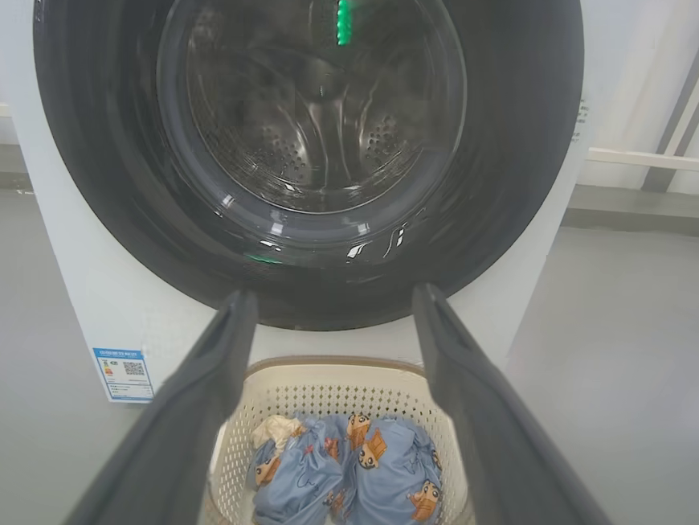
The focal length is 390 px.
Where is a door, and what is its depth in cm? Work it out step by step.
Location: (523, 148)
Edges: (54, 138), (572, 138)
Apparent size = 572 - 54 = 518 px
Physical size ~ 48.7 cm
Depth = focal length * physical size / apparent size = 390 * 48.7 / 518 = 36.7 cm
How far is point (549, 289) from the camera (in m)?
1.02
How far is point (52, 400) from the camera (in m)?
0.62
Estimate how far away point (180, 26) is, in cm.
35.1
